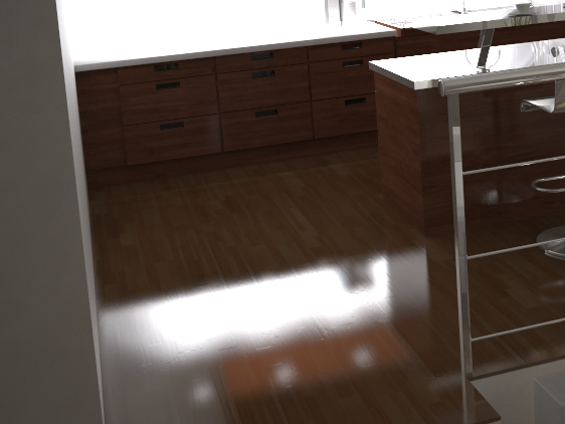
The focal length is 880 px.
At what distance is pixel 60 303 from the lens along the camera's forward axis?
2.76m

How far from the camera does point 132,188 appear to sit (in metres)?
5.66

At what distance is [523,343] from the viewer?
3.36 meters

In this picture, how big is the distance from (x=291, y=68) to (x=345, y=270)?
2015 mm

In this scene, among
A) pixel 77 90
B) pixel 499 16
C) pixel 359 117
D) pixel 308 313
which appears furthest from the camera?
pixel 359 117

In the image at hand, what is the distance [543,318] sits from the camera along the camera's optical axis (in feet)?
11.6

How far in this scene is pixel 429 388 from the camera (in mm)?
3148

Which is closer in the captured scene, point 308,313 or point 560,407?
point 560,407

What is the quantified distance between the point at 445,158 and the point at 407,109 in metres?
0.31

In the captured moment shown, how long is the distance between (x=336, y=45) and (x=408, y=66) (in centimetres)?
132

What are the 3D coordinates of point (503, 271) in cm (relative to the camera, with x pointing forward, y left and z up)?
(397, -98, -26)

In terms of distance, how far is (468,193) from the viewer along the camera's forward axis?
443cm

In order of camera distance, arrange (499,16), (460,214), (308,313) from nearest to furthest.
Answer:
1. (460,214)
2. (308,313)
3. (499,16)

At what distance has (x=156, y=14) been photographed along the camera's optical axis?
606cm

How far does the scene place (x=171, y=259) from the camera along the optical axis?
4.47 metres

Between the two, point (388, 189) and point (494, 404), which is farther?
point (388, 189)

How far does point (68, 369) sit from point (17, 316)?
0.74ft

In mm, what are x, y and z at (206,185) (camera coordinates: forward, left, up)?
(5583, 467, 171)

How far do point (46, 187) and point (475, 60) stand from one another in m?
2.43

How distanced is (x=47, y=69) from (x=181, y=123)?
3.16 meters

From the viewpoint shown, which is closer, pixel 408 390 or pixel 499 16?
pixel 408 390

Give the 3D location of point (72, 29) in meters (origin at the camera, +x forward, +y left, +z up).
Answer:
(5.97, 1.43, 1.23)

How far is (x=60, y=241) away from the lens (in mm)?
2700
